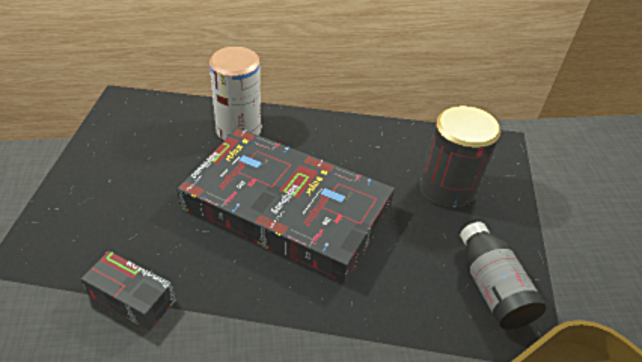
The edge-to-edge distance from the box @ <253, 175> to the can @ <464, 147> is 5.1cm.
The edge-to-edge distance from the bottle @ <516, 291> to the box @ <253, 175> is 9.2cm.
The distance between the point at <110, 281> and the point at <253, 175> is 21.8cm.
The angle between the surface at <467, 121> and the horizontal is 0 degrees.
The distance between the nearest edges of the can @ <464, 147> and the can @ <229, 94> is 23.7cm.
